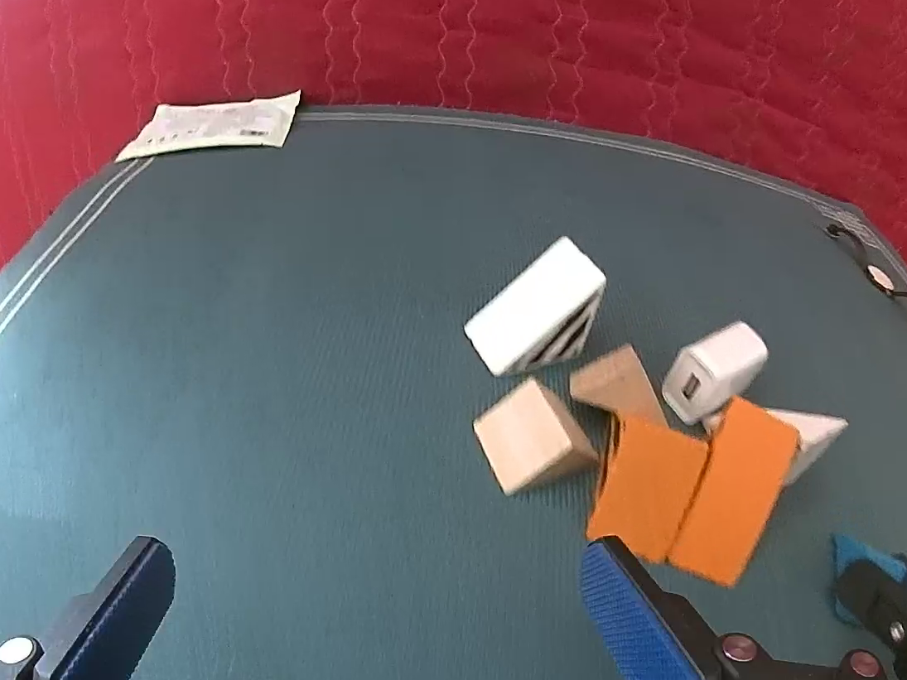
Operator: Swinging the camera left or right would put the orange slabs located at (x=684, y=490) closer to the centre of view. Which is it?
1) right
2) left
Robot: 1)
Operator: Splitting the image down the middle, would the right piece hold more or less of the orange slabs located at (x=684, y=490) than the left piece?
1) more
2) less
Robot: 1)
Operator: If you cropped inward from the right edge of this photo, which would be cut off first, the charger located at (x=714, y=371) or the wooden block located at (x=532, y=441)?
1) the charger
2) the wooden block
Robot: 1)
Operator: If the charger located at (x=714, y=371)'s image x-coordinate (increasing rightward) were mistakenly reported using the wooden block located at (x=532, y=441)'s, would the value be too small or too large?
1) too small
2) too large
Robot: 1)
